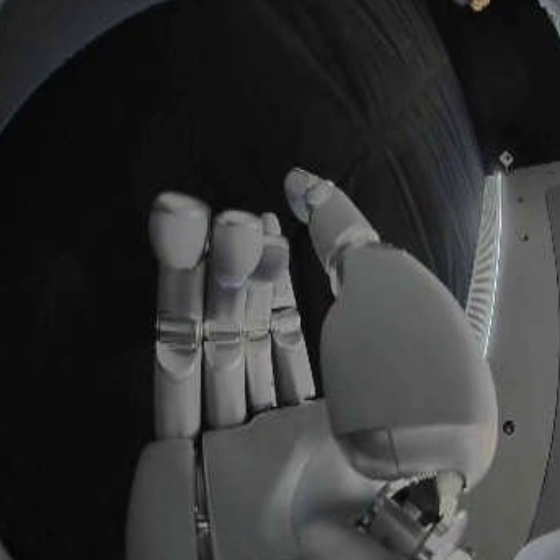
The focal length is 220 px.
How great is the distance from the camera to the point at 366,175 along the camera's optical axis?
2.784 feet

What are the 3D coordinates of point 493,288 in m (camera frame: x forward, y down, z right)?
(1.308, 0.064, 1.810)

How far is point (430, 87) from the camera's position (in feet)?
4.107

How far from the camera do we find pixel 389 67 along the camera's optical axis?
97.1 cm

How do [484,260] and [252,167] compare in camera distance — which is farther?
[484,260]

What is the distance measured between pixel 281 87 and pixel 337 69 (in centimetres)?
34.2

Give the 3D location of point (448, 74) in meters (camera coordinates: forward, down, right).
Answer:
(1.544, -1.856, 1.777)

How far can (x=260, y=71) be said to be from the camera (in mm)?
584

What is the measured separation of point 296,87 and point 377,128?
480 millimetres

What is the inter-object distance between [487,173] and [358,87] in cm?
275.2

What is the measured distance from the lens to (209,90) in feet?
1.660

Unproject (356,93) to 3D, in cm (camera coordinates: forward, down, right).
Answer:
(82.4, -68.3, 32.7)

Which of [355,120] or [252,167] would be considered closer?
[252,167]

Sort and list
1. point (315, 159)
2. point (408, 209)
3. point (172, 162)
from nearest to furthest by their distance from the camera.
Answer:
point (172, 162) → point (315, 159) → point (408, 209)

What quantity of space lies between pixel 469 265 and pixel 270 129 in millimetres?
1914

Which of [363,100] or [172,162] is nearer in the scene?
[172,162]

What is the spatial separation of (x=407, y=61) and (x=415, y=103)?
0.995 ft

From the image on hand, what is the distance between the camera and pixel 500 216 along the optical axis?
1.598 meters

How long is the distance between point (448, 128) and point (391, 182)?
1.226 meters

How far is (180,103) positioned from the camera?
46.7cm

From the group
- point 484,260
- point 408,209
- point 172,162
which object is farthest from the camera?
point 484,260

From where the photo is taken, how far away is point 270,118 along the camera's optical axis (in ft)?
2.016

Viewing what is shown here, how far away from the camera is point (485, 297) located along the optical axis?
1.317m
